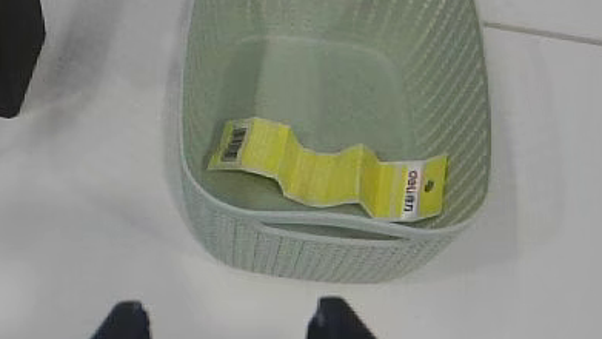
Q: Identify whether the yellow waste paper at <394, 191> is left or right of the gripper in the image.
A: right
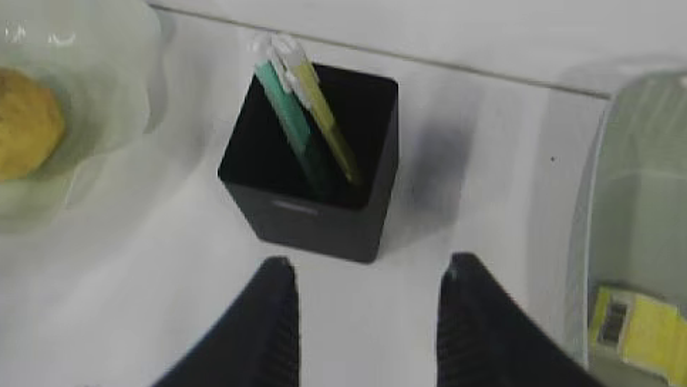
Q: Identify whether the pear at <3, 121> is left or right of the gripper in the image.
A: left
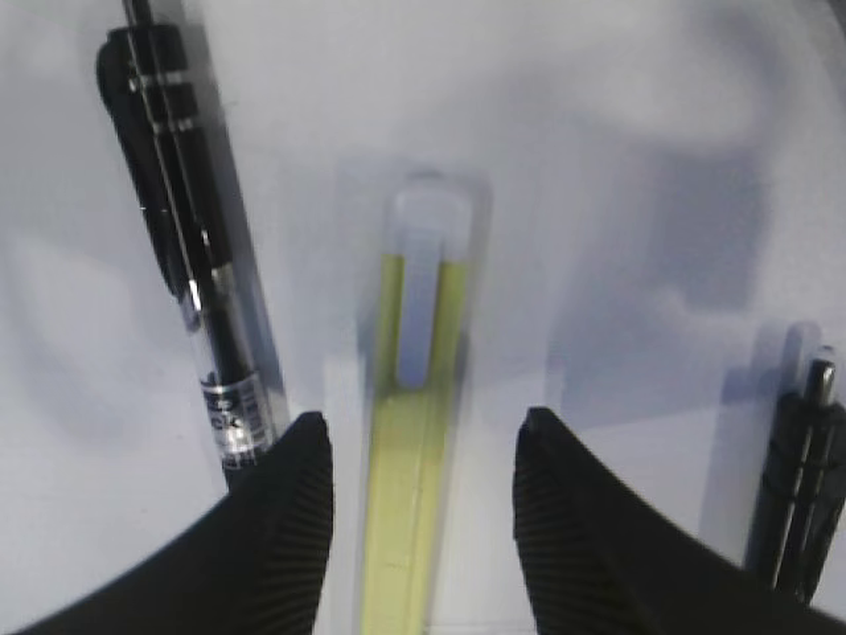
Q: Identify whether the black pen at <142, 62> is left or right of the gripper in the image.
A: left
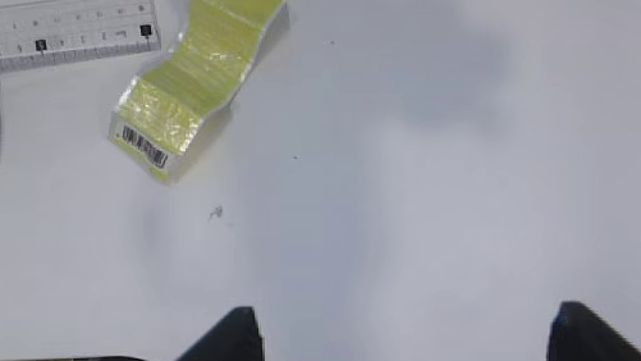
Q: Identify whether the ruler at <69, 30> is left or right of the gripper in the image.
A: left
